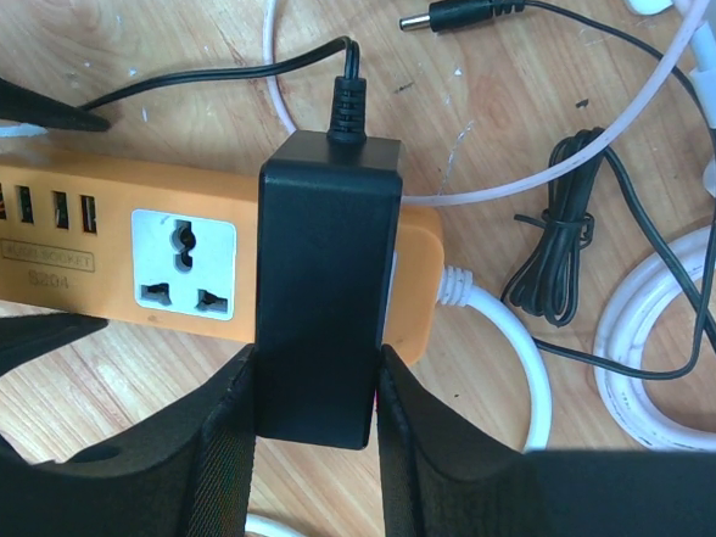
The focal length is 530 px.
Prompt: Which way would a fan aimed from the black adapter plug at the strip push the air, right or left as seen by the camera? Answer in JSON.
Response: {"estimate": "left"}

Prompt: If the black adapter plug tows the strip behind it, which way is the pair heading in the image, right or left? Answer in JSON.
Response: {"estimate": "right"}

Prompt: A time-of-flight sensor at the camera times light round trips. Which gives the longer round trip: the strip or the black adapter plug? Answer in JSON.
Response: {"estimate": "the strip"}

